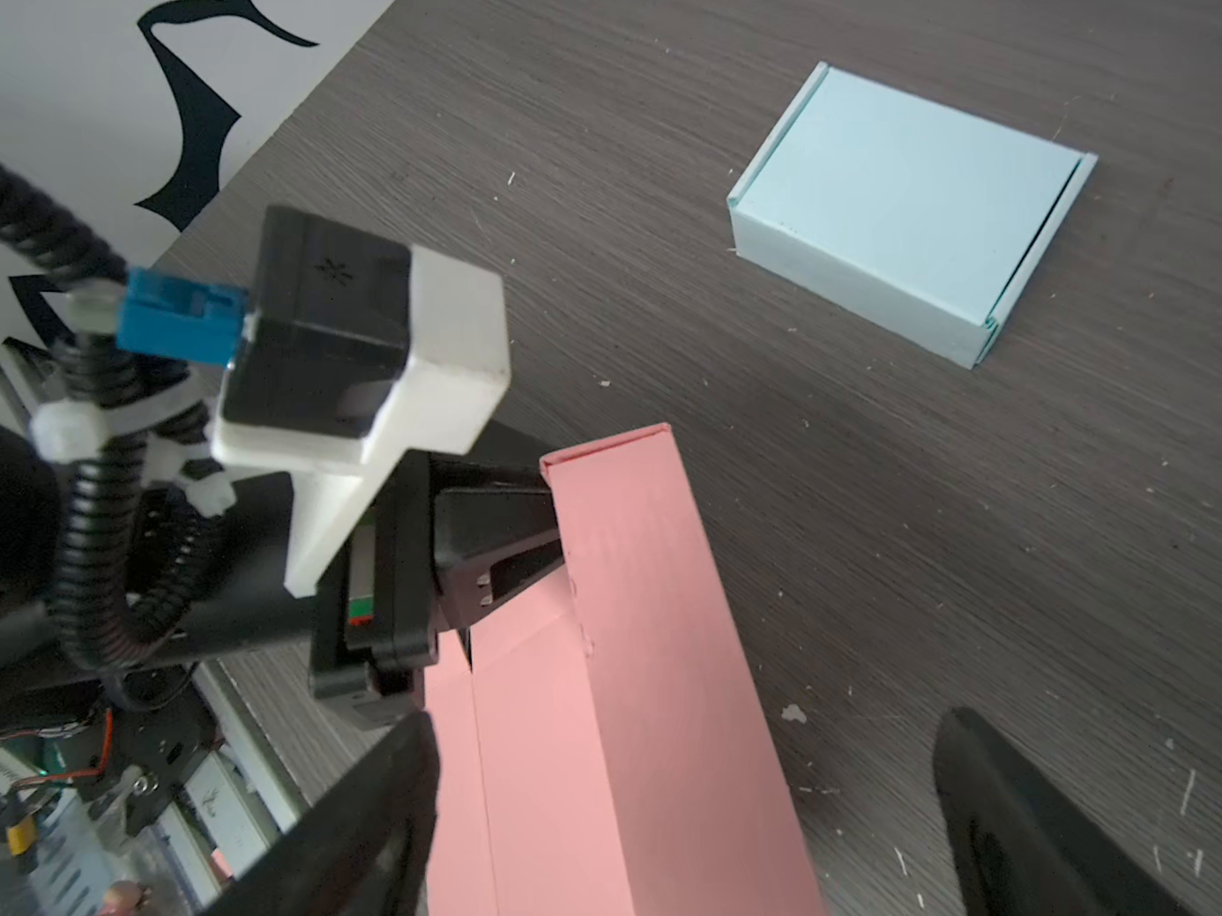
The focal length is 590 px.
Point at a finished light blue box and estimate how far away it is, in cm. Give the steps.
Position in the image: (909, 204)
Opposite edges: (769, 133), (1037, 265)
Apparent span = sqrt((1037 - 769)**2 + (265 - 133)**2) = 299 px
Physical span ~ 15.5 cm
Distance from the camera = focal length * physical span / apparent span = 590 * 15.5 / 299 = 30.6 cm
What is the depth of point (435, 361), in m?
0.111
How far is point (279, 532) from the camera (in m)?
0.162
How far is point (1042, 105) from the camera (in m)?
0.349
